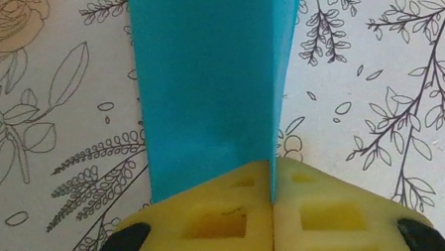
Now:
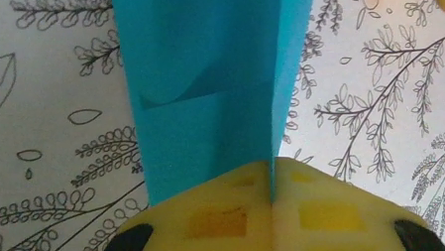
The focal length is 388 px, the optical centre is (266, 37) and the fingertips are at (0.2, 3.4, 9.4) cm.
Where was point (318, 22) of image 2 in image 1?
out of view
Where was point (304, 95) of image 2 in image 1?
[349, 14]
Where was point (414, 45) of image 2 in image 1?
out of view
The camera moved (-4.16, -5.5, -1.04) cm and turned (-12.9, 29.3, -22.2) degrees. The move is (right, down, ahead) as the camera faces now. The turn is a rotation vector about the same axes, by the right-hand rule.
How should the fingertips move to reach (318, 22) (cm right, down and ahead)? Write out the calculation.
In image 1: out of view, so can't triangulate
Depth: about 13.3 cm
Right of the camera = (x - centre x) * depth / focal length = (318 - 266) * 13.3 / 388 = 1.8 cm
Down from the camera = (y - centre y) * depth / focal length = (22 - 37) * 13.3 / 388 = -0.5 cm
Offset = (right, down, depth) - fingertips = (1.8, -0.5, 13.3) - (0.2, 3.4, 9.4) = (1.6, -3.9, 3.9) cm
If I closed now, would that point be between the fingertips? no
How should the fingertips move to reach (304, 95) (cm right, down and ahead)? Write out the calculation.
In image 1: (349, 14)
Lens distortion: small
Corrected for the turn = (349, 14) rotated by (12.9, -29.3, 22.2) degrees = (170, -82)
Parallax in y = -82 - 95 = -177 px
Pixels from centre = -82 - 37 = -119 px
Depth = (focal length * move down - pixels from centre * move ahead) / parallax = (388 * (-5.5) - (-119) * (-1.04)) / (-177) = (-2134 - 123.76) / (-177) = -2257.76 / (-177) = 12.8 cm
Right of the camera = (x - centre x) * depth / focal length = (304 - 266) * 12.8 / 388 = 1.3 cm
Down from the camera = (y - centre y) * depth / focal length = (95 - 37) * 12.8 / 388 = 1.9 cm
Offset = (right, down, depth) - fingertips = (1.3, 1.9, 12.8) - (0.2, 3.4, 9.4) = (1.1, -1.5, 3.4) cm
If I closed now, would that point be between the fingertips? no
